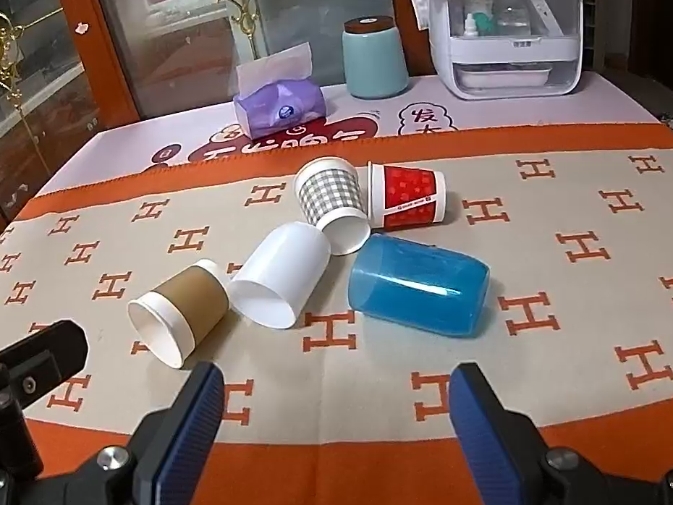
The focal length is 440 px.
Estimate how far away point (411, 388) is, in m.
0.323
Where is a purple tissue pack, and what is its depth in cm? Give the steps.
Position in the image: (284, 103)
Edge pixels: (237, 118), (321, 92)
Apparent size = √((321 − 237)² + (118 − 92)²) = 88 px
Real size ≈ 14.3 cm
Distance from the camera = focal length × real size / apparent size = 440 × 14.3 / 88 = 71.5 cm
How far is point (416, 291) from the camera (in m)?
0.336
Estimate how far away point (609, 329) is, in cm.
32.3
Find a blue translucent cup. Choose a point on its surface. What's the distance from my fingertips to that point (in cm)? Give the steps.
Where the fingertips would meet: at (339, 376), depth ≈ 12.9 cm
Blue translucent cup: at (408, 283), depth ≈ 33.9 cm
Forward = object depth − fingertip depth = 33.9 − 12.9 = 21.0 cm
Right of the fingertips ≈ 5.5 cm
Down from the fingertips ≈ -1.4 cm
Straight-line distance = √(forward² + right² + down²) = √(21.0² + 5.5² + (-1.4)²) = 21.8 cm
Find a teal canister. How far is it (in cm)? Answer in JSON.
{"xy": [372, 61], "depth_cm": 70.3}
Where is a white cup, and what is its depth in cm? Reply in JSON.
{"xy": [271, 290], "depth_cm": 35.5}
